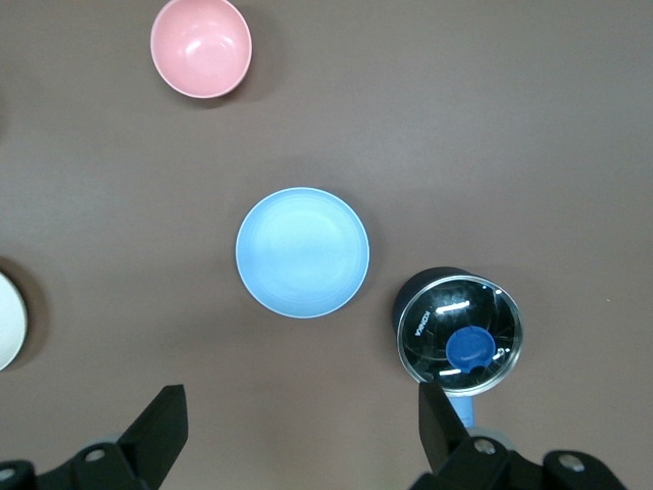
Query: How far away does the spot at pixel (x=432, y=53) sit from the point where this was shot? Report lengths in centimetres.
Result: Depth: 56.5 centimetres.
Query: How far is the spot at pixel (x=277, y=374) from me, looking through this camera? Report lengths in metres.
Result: Somewhere near 0.628 metres.
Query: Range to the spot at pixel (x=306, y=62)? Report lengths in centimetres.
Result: Estimated at 57.1 centimetres.
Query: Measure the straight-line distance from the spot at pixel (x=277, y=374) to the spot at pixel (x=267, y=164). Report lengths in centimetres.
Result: Looks like 32.8 centimetres.
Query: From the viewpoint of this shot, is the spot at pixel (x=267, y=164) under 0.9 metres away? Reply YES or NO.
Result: YES
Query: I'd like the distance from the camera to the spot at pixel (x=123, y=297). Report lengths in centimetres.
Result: It's roughly 61.8 centimetres from the lens.
